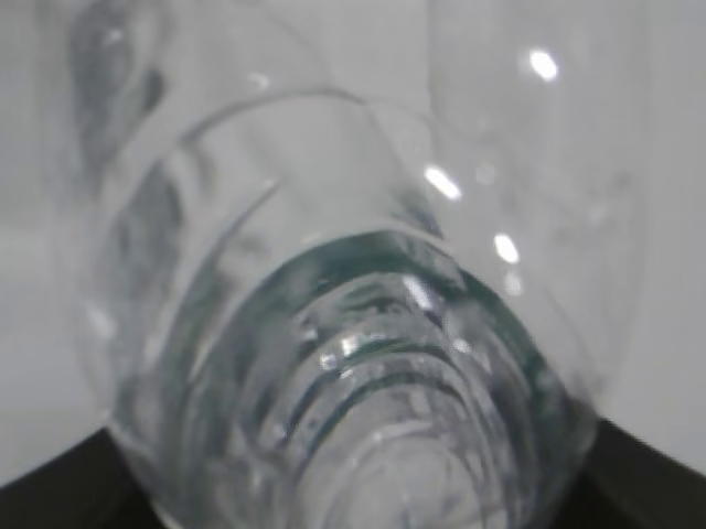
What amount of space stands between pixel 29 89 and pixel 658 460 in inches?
10.94

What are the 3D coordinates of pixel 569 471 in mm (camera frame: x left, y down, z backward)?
(-30, 32, -77)

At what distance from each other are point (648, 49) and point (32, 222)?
0.409 metres

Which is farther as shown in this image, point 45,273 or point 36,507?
point 45,273

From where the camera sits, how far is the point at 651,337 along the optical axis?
1.394 feet

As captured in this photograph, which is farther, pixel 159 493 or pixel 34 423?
pixel 34 423

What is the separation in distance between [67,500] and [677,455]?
1.501 feet

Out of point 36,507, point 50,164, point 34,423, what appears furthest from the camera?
point 50,164

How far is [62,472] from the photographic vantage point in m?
0.071

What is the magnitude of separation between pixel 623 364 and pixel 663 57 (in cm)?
24.3

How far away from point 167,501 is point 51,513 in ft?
0.078

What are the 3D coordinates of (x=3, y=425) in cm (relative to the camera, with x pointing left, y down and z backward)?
(14.8, 7.6, -22.9)

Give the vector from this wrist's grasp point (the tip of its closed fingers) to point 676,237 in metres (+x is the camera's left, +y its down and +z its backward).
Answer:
(-0.248, -0.031, -0.298)

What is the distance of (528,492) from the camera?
0.092 m

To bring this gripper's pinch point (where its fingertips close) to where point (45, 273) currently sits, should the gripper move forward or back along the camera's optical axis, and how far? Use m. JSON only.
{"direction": "forward", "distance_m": 0.128}

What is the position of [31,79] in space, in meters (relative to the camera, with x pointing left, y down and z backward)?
(0.149, -0.076, -0.251)

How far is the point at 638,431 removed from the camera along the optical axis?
16.74 inches

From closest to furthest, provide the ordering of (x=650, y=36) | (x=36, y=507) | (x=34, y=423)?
1. (x=36, y=507)
2. (x=34, y=423)
3. (x=650, y=36)

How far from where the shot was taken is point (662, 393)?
0.417 meters

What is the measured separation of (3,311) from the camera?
0.233 metres

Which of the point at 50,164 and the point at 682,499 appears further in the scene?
the point at 50,164

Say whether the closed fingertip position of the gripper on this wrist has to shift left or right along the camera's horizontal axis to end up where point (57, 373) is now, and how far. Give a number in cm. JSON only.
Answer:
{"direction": "left", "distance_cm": 13.5}

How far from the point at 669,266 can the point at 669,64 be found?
0.516 ft

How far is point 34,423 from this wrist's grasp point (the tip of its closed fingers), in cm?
19.0

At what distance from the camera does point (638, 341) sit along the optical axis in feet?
1.413

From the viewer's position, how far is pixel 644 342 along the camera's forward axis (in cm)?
42.7

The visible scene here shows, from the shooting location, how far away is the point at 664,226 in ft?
1.395
